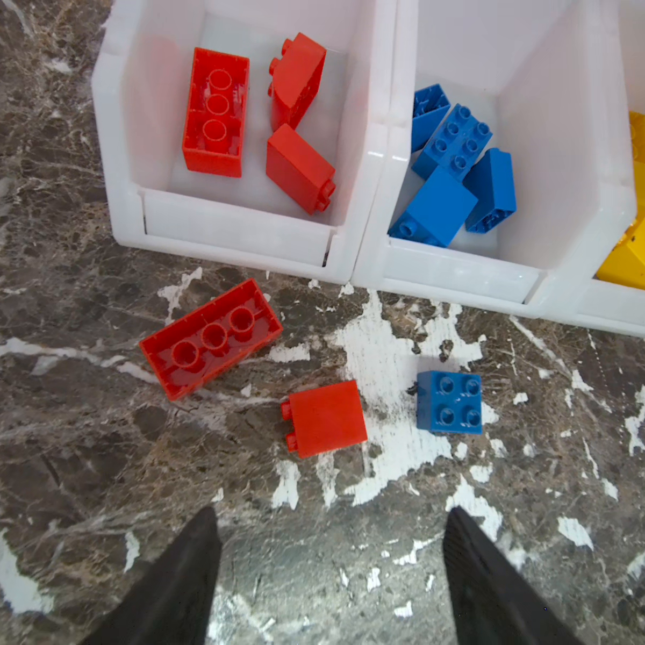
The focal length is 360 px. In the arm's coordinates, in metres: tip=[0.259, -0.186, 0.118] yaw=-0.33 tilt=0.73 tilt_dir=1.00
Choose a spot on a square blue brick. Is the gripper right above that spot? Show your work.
Square blue brick: pixel (491, 178)
Going straight down, the gripper lands at: (283, 471)
Offset right in the picture ≈ 0.121 m
Offset up in the picture ≈ 0.162 m
Picture right, in the arm's axes = (cos(yaw), sin(yaw)) = (cos(-0.33), sin(-0.33)) = (0.946, -0.324)
Picture up, in the arm's axes = (-sin(yaw), cos(yaw)) = (0.324, 0.946)
Move = offset right × picture right + offset up × picture up = 0.121 × (0.946, -0.324) + 0.162 × (0.324, 0.946) = (0.167, 0.114) m
Goal = tip + move = (0.259, -0.186) + (0.167, 0.114) = (0.426, -0.072) m
Length of the move = √(0.167² + 0.114²) = 0.202 m
Lined up (within 0.02 m)? 0.202 ≥ 0.02, so no
